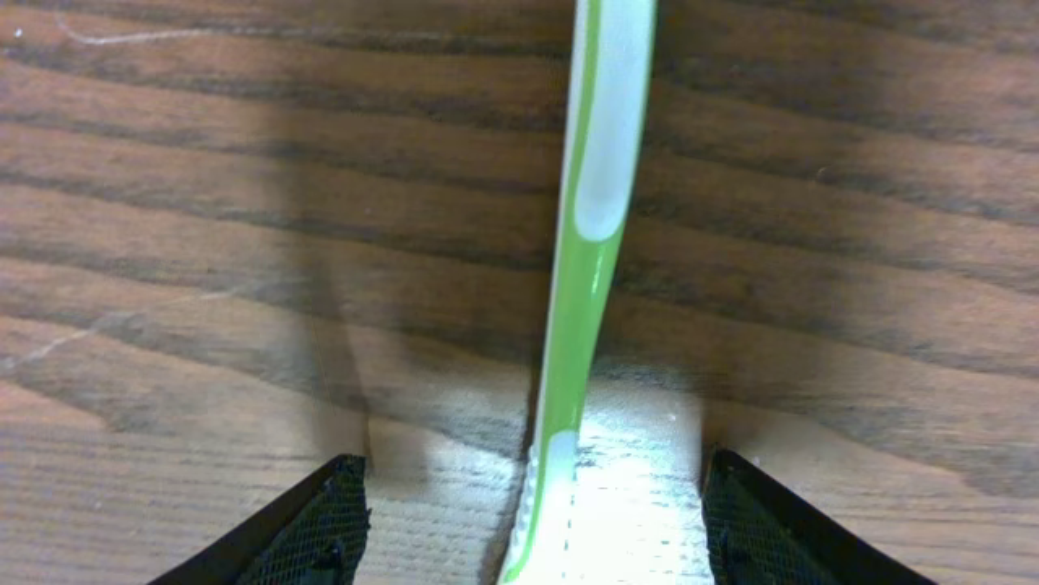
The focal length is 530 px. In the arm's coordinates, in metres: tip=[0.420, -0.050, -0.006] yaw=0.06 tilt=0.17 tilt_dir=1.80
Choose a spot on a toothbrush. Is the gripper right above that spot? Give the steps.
Toothbrush: pixel (614, 23)
Where the gripper would land: (517, 480)
Error right in the picture ≈ 0.012 m
Error up in the picture ≈ 0.073 m
Picture right, in the arm's axes = (cos(yaw), sin(yaw)) = (cos(0.06), sin(0.06)) = (0.998, 0.060)
Picture up, in the arm's axes = (-sin(yaw), cos(yaw)) = (-0.060, 0.998)
Move = error right * picture right + error up * picture up = 0.012 * (0.998, 0.060) + 0.073 * (-0.060, 0.998) = (0.008, 0.074) m
Goal = tip + move = (0.420, -0.050) + (0.008, 0.074) = (0.428, 0.024) m
Length of the move = sqrt(0.008^2 + 0.074^2) = 0.074 m
Lined up (within 0.02 m)? 0.074 >= 0.02, so no
